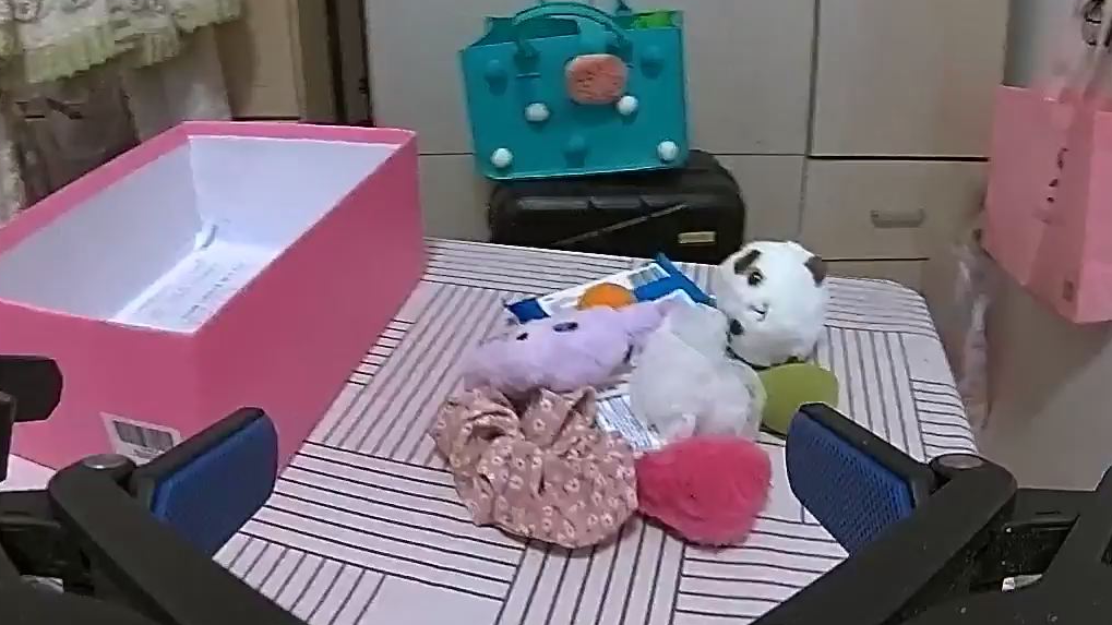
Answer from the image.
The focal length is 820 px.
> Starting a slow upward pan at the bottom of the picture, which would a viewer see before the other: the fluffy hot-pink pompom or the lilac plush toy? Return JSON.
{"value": "the fluffy hot-pink pompom"}
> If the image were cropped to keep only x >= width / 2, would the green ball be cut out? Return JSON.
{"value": "no"}
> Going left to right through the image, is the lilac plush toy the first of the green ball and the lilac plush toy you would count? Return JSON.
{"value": "yes"}
